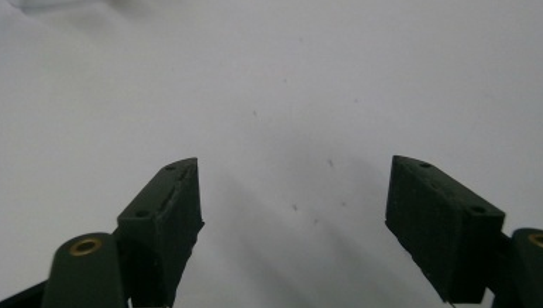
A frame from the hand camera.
Quick one: depth of point (250, 74) in mm? Close to 178 mm.
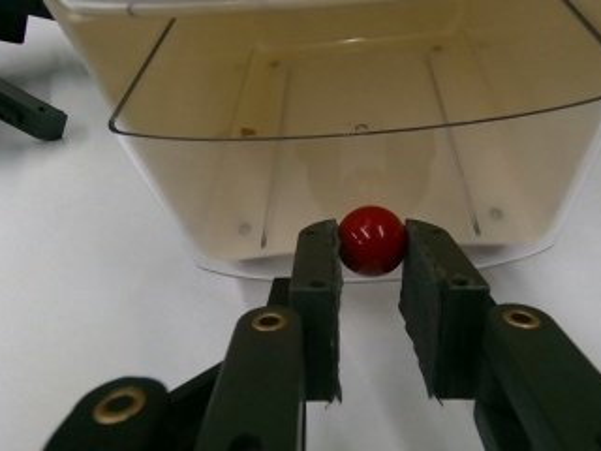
Quick one: depth of the red ball knob located at (372, 241) in mm? Close to 94 mm.
